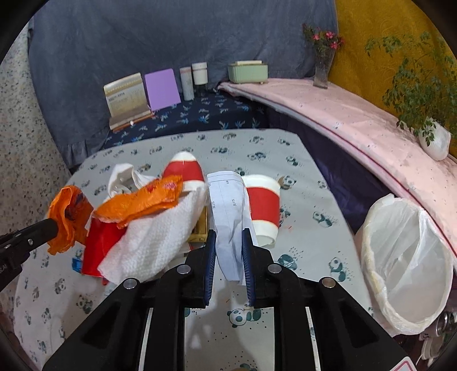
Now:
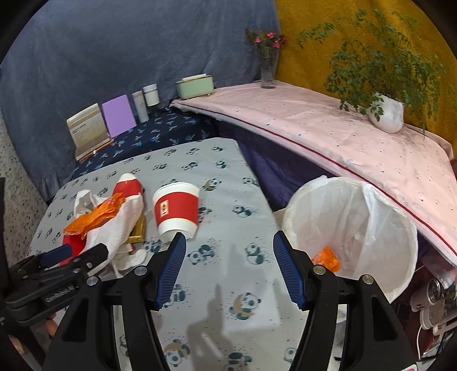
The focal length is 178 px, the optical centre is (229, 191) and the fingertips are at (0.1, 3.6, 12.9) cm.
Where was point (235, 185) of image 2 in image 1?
[311, 189]
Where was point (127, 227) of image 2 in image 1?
[192, 223]
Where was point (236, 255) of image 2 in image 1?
[319, 270]
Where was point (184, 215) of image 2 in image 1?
[268, 217]
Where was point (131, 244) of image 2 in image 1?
[190, 244]
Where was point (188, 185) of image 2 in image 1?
[270, 180]
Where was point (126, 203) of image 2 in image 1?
[193, 192]
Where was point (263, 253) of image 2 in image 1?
[345, 270]
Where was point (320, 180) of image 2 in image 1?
[389, 198]
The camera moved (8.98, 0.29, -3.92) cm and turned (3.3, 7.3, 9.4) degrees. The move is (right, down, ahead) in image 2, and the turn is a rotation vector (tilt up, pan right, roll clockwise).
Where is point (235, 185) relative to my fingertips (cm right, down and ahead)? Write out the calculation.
In image 1: (311, 189)
Lens distortion: too large to triangulate
Depth by eye: about 33.1 cm
Right of the camera = (x - centre x) * depth / focal length = (235 - 229) * 33.1 / 178 = 1.1 cm
Down from the camera = (y - centre y) * depth / focal length = (185 - 191) * 33.1 / 178 = -1.1 cm
From the fingertips = (right, down, depth) - fingertips = (1.1, -1.1, 33.1) - (0.1, 3.6, 12.9) = (1.0, -4.7, 20.2) cm
Would the fingertips close on that exact spot? no
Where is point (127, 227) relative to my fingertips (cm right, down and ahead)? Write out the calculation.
In image 1: (192, 223)
Lens distortion: too large to triangulate
Depth by eye: about 22.2 cm
Right of the camera: about -14.7 cm
Down from the camera: about 5.2 cm
From the fingertips = (right, down, depth) - fingertips = (-14.7, 5.2, 22.2) - (0.1, 3.6, 12.9) = (-14.8, 1.6, 9.3) cm
Would the fingertips close on that exact spot? no
